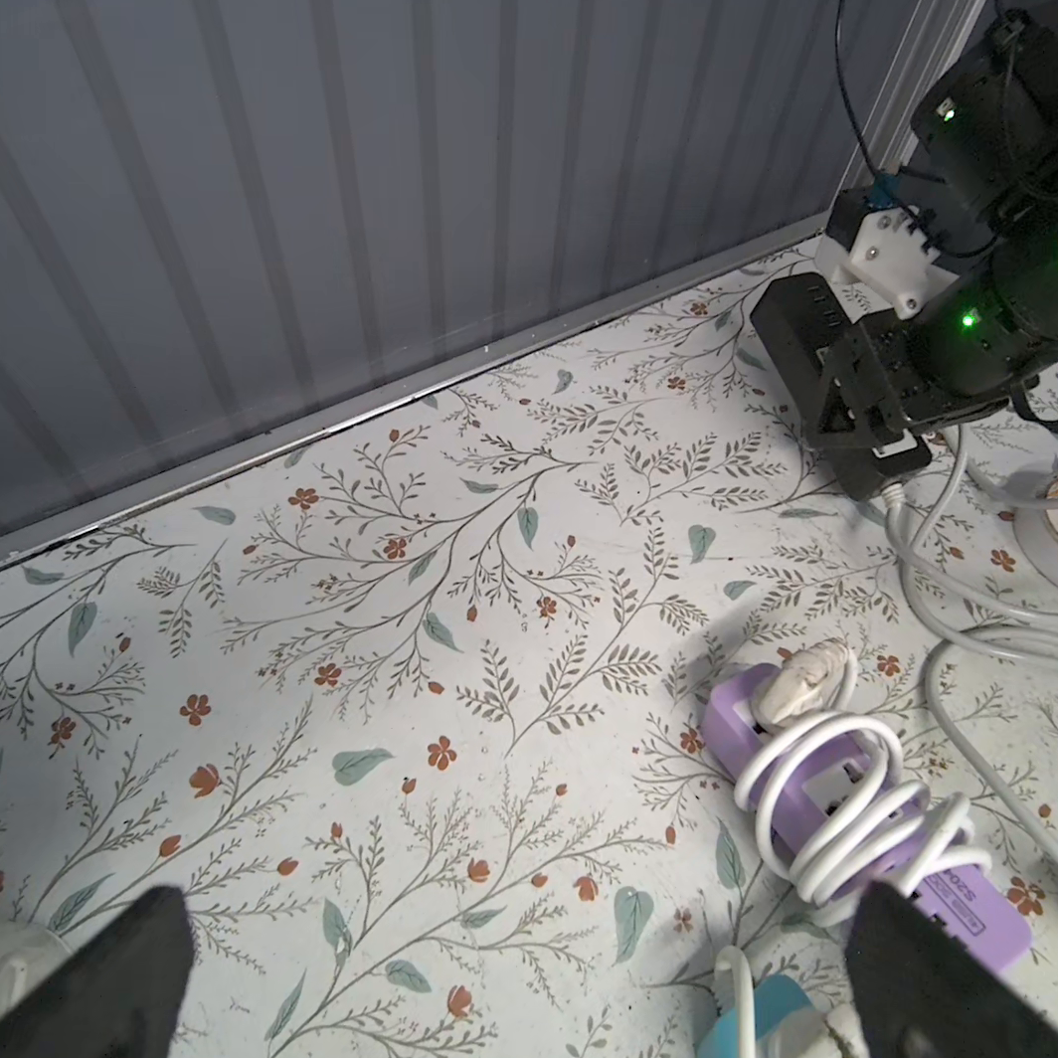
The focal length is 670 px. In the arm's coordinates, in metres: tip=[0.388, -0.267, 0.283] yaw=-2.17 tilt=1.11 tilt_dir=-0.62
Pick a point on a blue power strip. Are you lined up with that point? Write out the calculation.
Blue power strip: at (758, 1041)
Where the gripper would land, going straight down: (497, 1022)
Gap right in the picture: about 0.106 m
Gap up in the picture: about -0.009 m
Picture right, in the arm's axes = (cos(yaw), sin(yaw)) = (cos(-2.17), sin(-2.17)) = (-0.564, -0.826)
Picture up, in the arm's axes = (-sin(yaw), cos(yaw)) = (0.826, -0.564)
Move = gap right * picture right + gap up * picture up = 0.106 * (-0.564, -0.826) + (-0.009) * (0.826, -0.564) = (-0.067, -0.082) m
Target = tip + move = (0.388, -0.267) + (-0.067, -0.082) = (0.321, -0.349) m
Length of the move = sqrt((-0.067)^2 + (-0.082)^2) = 0.106 m
Lined up (within 0.02 m)? 0.106 >= 0.02, so no
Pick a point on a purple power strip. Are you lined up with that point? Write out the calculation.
Purple power strip: at (866, 801)
Where the gripper would land, going straight down: (497, 1022)
Gap right in the picture: about 0.162 m
Gap up in the picture: about 0.072 m
Picture right, in the arm's axes = (cos(yaw), sin(yaw)) = (cos(-2.17), sin(-2.17)) = (-0.564, -0.826)
Picture up, in the arm's axes = (-sin(yaw), cos(yaw)) = (0.826, -0.564)
Move = gap right * picture right + gap up * picture up = 0.162 * (-0.564, -0.826) + 0.072 * (0.826, -0.564) = (-0.032, -0.174) m
Target = tip + move = (0.388, -0.267) + (-0.032, -0.174) = (0.356, -0.441) m
Length of the move = sqrt((-0.032)^2 + (-0.174)^2) = 0.177 m
Lined up (within 0.02 m)? 0.177 >= 0.02, so no
